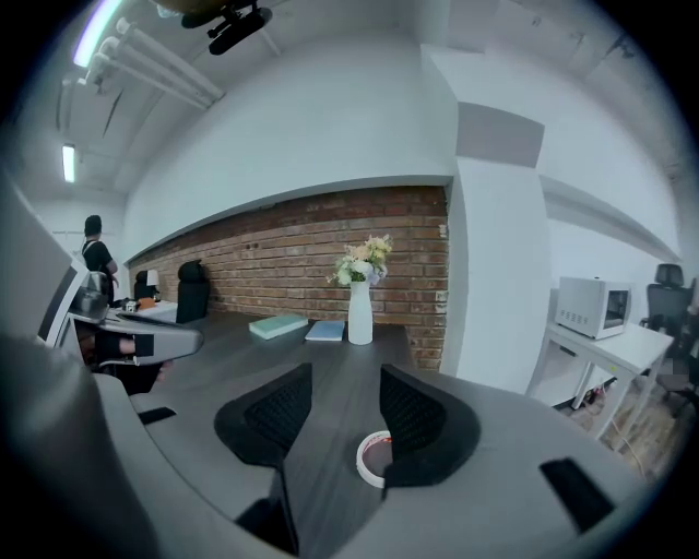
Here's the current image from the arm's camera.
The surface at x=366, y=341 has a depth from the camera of 58.6 centimetres.
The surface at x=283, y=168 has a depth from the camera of 68.7 centimetres.
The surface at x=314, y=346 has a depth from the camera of 57.1 centimetres.
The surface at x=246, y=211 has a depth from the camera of 90.2 centimetres.
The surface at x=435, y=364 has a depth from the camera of 74.3 centimetres.
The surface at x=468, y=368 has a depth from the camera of 52.4 centimetres.
